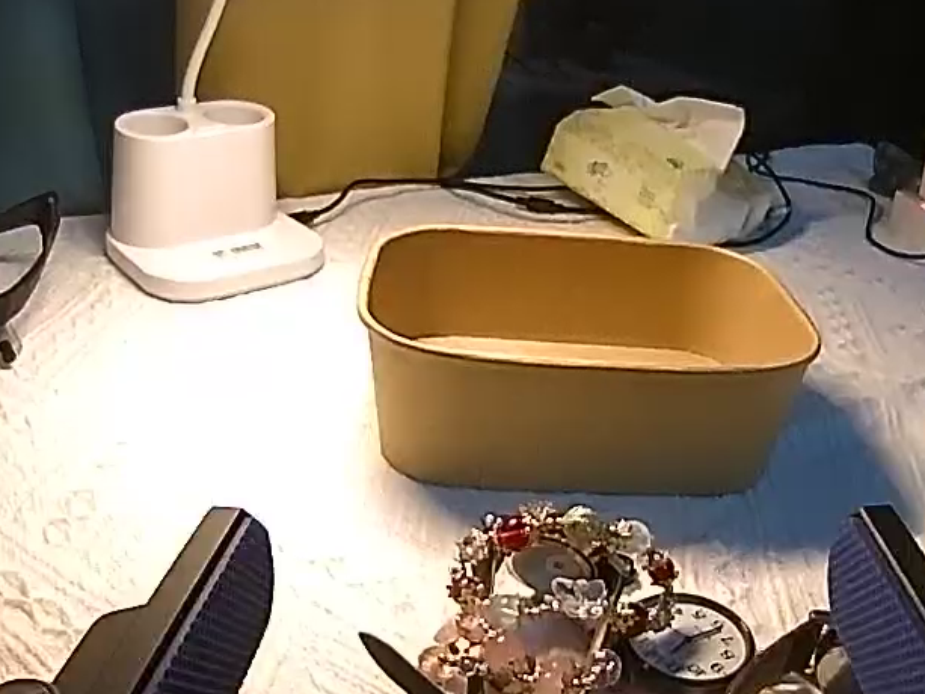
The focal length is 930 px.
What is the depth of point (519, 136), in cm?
69.9
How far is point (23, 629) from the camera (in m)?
0.213
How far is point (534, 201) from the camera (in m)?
0.597
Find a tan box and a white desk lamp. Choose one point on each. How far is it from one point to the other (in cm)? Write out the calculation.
Tan box: pixel (616, 388), depth ≈ 29.5 cm
White desk lamp: pixel (196, 225), depth ≈ 45.0 cm
Difference across the image ≈ 21.0 cm
Depth difference = 45.0 - 29.5 = 15.5 cm
Total distance = sqrt(difference across the image^2 + depth difference^2) = sqrt(21.0^2 + 15.5^2) = 26.1 cm
